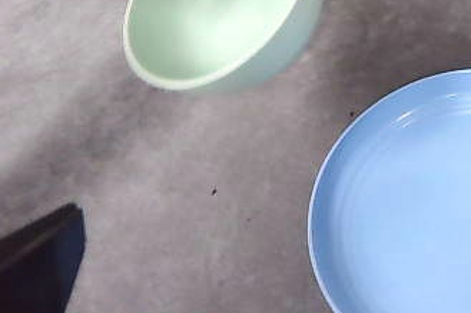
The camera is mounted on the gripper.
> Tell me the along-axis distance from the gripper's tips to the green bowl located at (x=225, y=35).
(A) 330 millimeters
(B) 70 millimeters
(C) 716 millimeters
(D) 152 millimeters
A
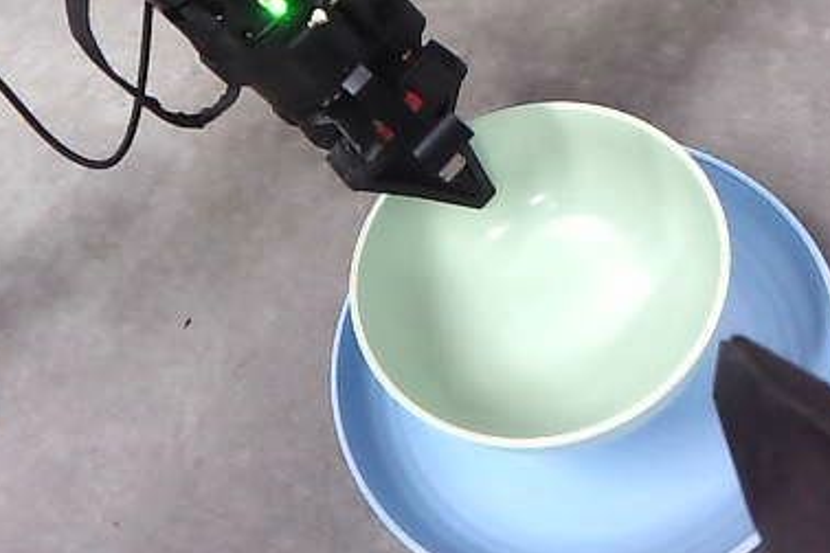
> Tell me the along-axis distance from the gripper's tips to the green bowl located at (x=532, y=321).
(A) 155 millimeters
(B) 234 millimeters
B
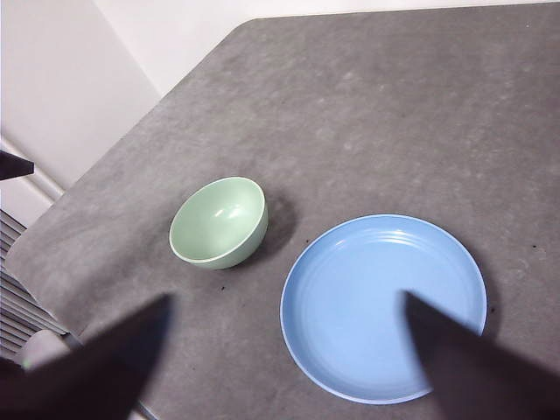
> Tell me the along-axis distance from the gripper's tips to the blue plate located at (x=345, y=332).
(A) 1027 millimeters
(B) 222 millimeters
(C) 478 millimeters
B
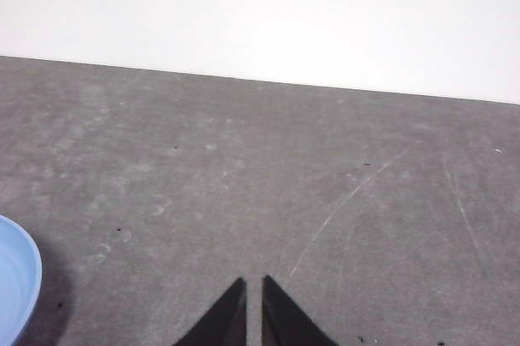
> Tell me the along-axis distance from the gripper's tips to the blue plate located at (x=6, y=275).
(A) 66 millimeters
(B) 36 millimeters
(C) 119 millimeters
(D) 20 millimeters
C
